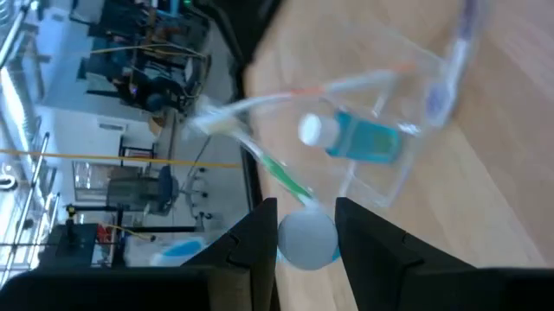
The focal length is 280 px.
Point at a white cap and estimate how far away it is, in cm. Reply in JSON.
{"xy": [318, 128], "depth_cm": 19.6}
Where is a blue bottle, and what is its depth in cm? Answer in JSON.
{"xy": [357, 139], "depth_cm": 20.8}
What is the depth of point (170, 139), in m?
4.992
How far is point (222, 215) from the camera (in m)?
2.856
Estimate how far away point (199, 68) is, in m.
4.176
